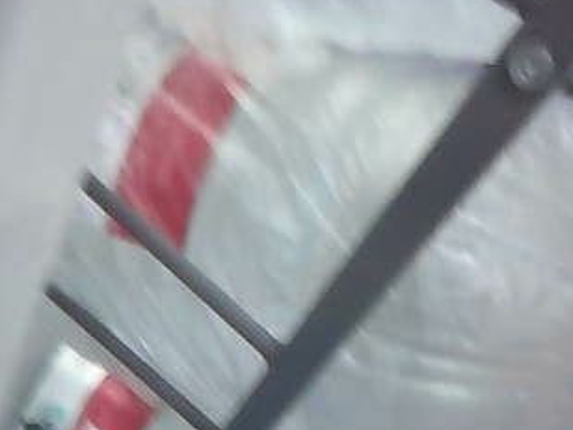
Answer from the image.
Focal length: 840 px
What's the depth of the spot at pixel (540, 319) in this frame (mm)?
roughly 402 millimetres
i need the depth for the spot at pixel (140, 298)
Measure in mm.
roughly 462 millimetres
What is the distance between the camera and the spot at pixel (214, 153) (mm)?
roughly 437 millimetres
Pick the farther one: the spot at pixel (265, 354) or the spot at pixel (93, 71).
the spot at pixel (265, 354)
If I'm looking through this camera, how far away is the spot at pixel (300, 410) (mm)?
roughly 427 millimetres
